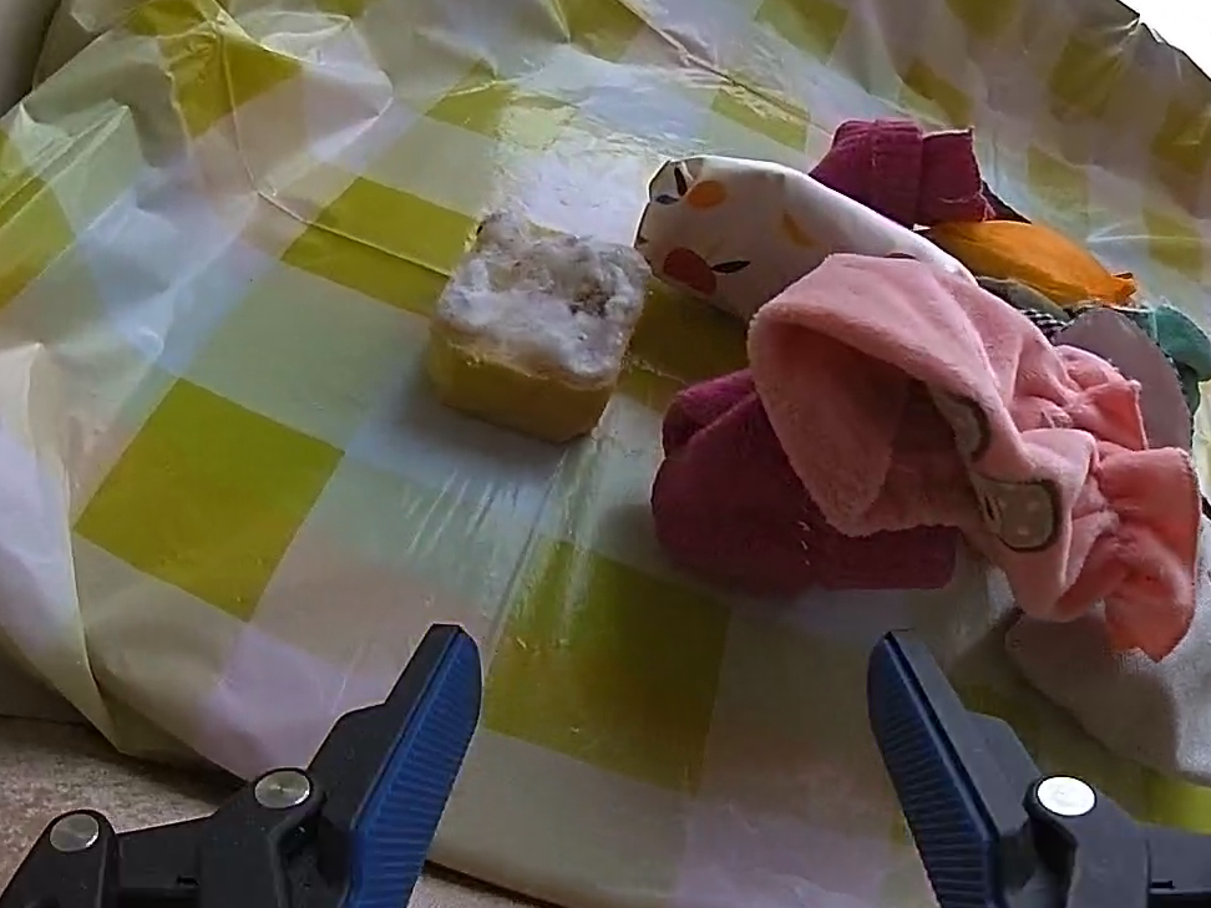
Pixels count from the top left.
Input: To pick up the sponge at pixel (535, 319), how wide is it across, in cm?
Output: Approx. 5.4 centimeters.
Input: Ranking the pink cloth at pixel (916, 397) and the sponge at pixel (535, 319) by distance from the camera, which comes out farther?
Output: The sponge.
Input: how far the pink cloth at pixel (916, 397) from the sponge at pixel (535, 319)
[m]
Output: Approx. 0.106 meters.
